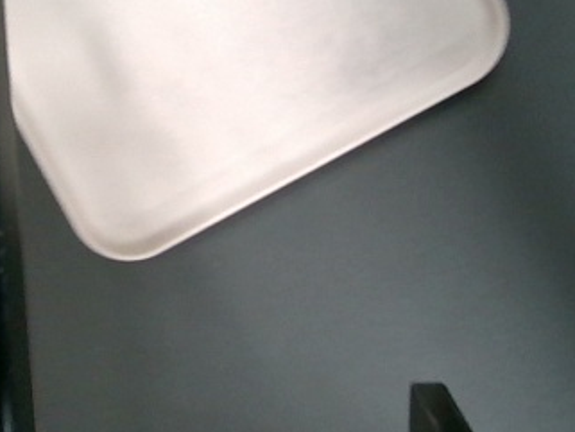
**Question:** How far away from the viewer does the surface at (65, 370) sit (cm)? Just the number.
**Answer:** 41.2

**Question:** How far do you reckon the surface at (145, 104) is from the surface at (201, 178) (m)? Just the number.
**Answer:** 0.053

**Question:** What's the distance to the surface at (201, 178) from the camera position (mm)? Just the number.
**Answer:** 396

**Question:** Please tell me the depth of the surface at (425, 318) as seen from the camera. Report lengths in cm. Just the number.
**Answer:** 41.3

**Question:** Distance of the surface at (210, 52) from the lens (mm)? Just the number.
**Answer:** 386

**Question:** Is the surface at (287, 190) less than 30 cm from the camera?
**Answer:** no

